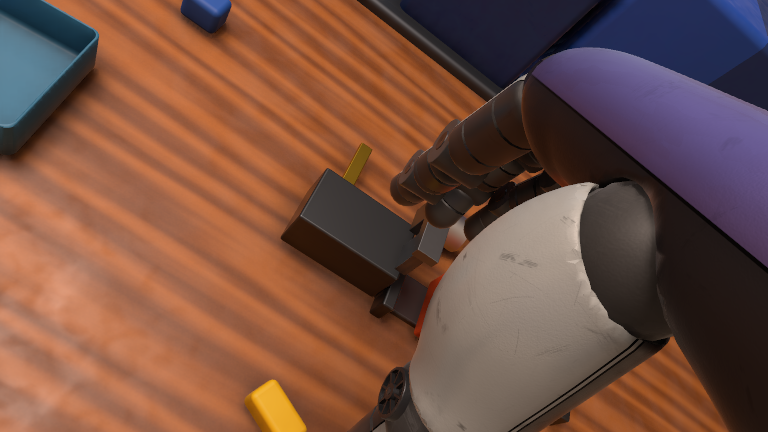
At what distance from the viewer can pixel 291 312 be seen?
567mm

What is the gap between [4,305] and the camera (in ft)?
1.441

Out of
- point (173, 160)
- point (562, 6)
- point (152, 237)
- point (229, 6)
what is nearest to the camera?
point (152, 237)

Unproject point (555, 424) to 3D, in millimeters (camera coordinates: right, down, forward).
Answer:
(216, 263, 668)

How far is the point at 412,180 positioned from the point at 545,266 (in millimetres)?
193

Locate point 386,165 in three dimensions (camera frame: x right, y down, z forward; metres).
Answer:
(0.003, -0.070, 0.740)

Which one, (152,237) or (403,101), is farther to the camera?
(403,101)

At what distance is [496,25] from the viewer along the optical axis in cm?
86.4

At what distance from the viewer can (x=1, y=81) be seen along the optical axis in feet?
1.697

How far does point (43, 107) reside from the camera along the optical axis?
49.8 cm

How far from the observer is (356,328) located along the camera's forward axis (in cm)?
59.9

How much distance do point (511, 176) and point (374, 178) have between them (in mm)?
409

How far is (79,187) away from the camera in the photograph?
51.3cm

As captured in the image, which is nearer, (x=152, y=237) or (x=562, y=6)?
(x=152, y=237)

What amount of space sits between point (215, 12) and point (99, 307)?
0.381m

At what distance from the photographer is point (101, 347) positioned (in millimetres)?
461

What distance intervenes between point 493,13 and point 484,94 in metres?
0.137

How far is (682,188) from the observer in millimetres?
109

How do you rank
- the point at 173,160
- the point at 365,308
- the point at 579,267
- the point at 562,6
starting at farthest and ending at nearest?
the point at 562,6
the point at 365,308
the point at 173,160
the point at 579,267

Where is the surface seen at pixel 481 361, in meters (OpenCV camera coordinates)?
(0.025, 0.038, 0.137)

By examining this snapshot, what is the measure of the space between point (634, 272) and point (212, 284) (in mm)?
483

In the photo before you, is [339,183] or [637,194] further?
[339,183]

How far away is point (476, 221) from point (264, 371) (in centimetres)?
29.0
